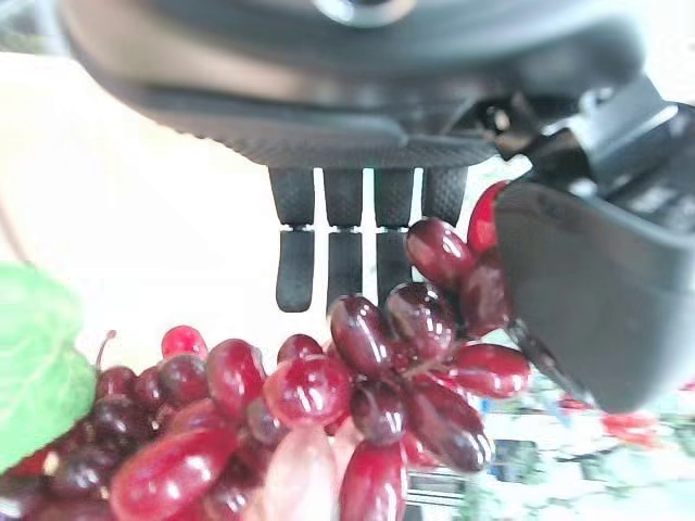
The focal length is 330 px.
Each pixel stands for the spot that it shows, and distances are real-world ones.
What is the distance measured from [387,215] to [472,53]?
7.7cm

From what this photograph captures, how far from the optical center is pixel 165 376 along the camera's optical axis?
11.5 centimetres

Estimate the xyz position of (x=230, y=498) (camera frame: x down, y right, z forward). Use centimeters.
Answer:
(6.1, -3.6, 8.9)

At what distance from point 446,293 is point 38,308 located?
0.13 meters

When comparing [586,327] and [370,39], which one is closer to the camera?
[370,39]

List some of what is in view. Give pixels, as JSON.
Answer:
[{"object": "red grapes", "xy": [327, 413]}]

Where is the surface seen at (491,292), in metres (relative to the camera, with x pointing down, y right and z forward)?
(0.005, 0.034, 0.088)

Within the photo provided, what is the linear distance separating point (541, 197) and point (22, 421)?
150 mm

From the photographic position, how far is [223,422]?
96 mm

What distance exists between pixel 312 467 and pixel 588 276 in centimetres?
7.9

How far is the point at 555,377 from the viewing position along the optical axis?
0.09 meters

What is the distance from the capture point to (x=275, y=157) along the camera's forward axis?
7.6 centimetres

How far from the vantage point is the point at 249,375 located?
99 millimetres

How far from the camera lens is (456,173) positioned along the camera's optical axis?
0.321 feet

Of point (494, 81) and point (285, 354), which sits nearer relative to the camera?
point (494, 81)

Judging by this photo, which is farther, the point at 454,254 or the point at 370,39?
the point at 454,254

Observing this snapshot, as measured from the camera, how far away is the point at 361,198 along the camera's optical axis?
0.12 m

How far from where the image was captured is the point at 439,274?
3.90 inches
